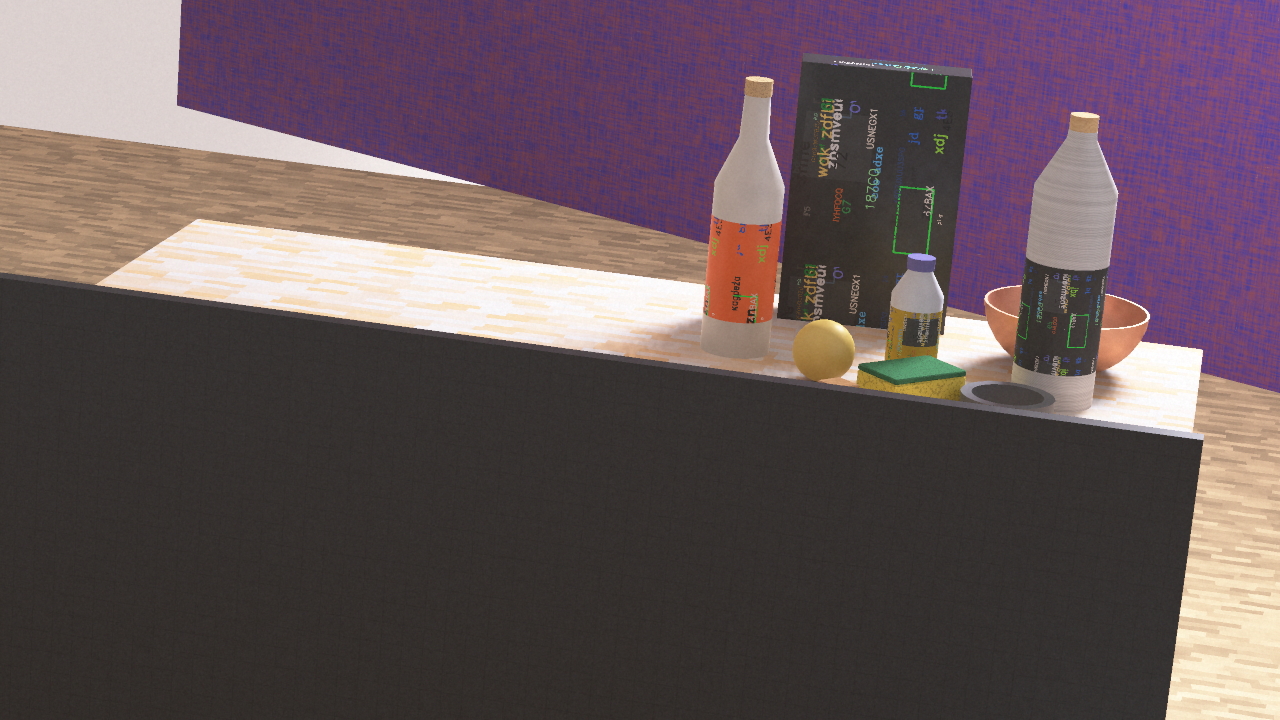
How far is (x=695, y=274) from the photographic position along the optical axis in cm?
759.7

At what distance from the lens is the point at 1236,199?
6.999m

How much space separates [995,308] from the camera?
352.9cm

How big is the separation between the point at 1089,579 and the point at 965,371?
43.7cm

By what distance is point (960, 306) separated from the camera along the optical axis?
748.1 cm

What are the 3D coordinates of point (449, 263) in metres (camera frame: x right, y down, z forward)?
(-0.224, -0.114, 3.798)

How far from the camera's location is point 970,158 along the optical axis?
739.6 cm

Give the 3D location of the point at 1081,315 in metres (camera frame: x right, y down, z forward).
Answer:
(0.462, -0.047, 3.377)

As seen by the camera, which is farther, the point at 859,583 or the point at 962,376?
the point at 962,376

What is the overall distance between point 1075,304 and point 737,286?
0.367 metres

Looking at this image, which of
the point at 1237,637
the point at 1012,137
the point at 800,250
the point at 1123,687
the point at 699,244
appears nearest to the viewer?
the point at 1123,687

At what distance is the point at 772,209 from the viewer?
136.50 inches

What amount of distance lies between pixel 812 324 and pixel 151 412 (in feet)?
2.362

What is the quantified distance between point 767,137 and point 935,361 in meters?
0.303

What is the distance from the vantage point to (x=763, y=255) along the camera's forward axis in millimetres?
3477

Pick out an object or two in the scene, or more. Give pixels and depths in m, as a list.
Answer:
- bottle (1067, 270): 3.362 m

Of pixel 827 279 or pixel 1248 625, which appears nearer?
pixel 827 279

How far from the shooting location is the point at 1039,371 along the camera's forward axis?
3.397 meters
